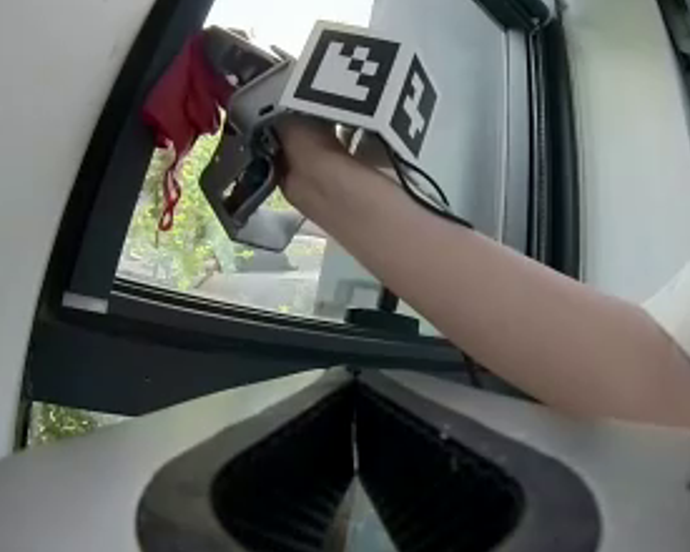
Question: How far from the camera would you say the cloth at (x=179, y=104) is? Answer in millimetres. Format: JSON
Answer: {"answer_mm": 261}

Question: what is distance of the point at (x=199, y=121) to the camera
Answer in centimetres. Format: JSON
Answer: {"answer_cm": 27.3}

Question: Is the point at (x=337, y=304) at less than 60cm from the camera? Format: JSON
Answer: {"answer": true}

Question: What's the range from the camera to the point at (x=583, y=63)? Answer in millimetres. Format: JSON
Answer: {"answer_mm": 671}

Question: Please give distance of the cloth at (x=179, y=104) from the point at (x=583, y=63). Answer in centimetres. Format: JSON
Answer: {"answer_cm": 85.4}

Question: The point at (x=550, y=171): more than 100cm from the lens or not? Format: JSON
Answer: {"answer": false}

